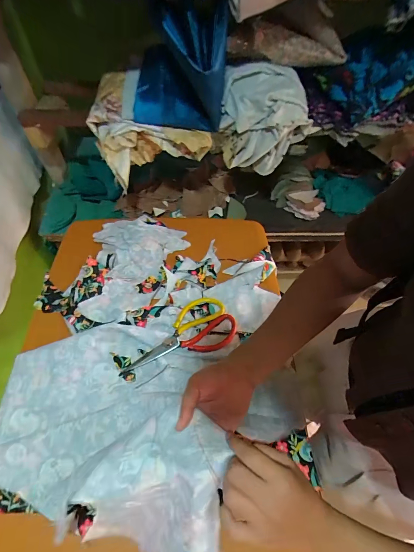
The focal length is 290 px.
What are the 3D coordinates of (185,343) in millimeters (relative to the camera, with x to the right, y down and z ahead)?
(-39, 122, 532)

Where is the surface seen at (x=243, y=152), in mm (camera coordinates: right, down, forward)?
(79, -270, 641)

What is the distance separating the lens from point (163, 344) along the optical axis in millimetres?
523

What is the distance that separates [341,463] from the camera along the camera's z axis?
45.1 centimetres

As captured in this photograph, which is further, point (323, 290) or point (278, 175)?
point (278, 175)

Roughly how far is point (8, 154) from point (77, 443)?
0.689 meters

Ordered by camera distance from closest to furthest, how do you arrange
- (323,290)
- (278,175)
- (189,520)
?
(189,520) → (323,290) → (278,175)

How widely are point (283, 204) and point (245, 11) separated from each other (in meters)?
0.473

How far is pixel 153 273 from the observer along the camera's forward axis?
0.622 metres

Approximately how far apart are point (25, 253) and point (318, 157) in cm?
98.8

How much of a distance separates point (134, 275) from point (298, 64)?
54.9cm

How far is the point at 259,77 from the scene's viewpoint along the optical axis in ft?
1.916

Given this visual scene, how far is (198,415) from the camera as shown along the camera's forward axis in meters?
0.347

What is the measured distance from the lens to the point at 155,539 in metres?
0.339

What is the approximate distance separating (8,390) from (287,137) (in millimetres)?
715

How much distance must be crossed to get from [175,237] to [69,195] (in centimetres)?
41.6

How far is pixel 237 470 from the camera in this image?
0.287 meters

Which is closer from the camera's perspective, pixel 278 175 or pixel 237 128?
pixel 237 128

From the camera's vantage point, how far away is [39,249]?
0.949 metres

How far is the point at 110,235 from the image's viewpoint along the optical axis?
66.9 cm

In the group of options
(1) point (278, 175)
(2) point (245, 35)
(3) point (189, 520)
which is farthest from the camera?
(1) point (278, 175)

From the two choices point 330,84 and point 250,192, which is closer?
point 330,84

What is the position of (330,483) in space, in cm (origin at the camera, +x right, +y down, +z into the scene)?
(20.3, 34.2, 48.5)
